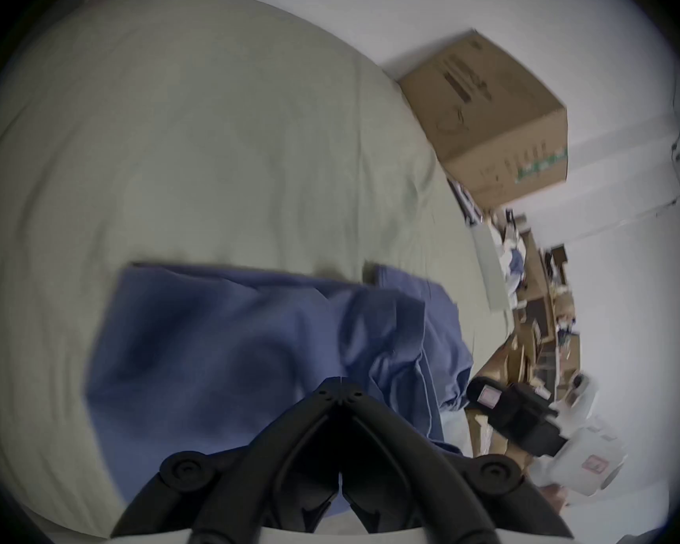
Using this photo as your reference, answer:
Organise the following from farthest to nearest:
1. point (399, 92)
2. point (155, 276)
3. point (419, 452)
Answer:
point (399, 92)
point (155, 276)
point (419, 452)

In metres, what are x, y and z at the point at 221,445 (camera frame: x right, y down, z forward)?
(-0.074, 0.105, 0.097)

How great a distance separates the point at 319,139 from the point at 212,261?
0.206 m

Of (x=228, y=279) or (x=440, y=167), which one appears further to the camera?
(x=440, y=167)

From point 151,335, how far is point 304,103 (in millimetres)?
323

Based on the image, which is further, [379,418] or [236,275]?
[236,275]

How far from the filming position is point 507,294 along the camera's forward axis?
0.517m

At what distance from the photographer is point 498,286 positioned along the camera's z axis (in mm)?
534

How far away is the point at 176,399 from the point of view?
0.090 metres

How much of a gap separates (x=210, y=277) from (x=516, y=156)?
89.6cm

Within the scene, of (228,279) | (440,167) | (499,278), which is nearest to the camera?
(228,279)

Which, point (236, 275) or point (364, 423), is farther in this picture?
point (236, 275)

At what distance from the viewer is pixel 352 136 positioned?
306 mm

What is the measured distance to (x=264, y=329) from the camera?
0.137 meters

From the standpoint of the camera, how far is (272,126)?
20.8 centimetres

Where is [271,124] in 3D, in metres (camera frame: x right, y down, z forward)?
(-0.076, -0.163, 0.208)

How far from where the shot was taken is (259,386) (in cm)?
12.4

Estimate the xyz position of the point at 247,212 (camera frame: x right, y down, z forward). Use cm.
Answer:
(-7.4, -4.8, 16.6)

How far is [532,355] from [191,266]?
5.668ft

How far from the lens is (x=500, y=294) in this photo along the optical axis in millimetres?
528

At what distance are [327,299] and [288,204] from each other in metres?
0.093

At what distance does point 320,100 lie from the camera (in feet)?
0.943

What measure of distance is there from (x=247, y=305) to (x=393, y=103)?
28.10 inches
